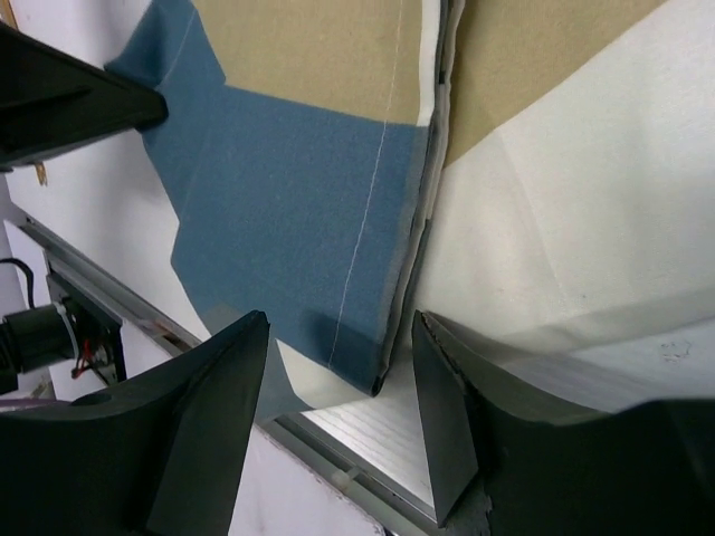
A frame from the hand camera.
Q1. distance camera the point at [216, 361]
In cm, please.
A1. around 9.9cm

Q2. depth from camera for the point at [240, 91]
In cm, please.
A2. around 18.8cm

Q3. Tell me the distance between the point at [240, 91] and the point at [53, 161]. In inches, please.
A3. around 13.7in

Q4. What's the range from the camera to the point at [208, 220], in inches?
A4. around 8.8in

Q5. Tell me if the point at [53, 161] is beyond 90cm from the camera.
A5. no

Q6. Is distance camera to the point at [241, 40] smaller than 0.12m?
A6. no

